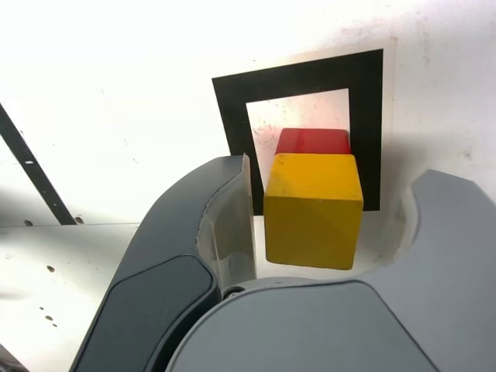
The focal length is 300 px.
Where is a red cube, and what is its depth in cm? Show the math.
Position in the image: (312, 141)
Opposite edges: (279, 140), (348, 141)
Apparent size = sqrt((348 - 279)**2 + (141 - 140)**2) = 69 px
True size ~ 3.9 cm
Distance = focal length * true size / apparent size = 300 * 3.9 / 69 = 17.0 cm
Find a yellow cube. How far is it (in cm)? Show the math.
Position in the image: (314, 209)
Opposite edges: (264, 210), (361, 212)
Apparent size = sqrt((361 - 264)**2 + (212 - 210)**2) = 97 px
True size ~ 4.0 cm
Distance = focal length * true size / apparent size = 300 * 4.0 / 97 = 12.4 cm
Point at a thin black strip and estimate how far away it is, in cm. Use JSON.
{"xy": [32, 167], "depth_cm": 25.7}
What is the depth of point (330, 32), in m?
0.159
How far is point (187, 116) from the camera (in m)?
0.202
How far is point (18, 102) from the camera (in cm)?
22.4
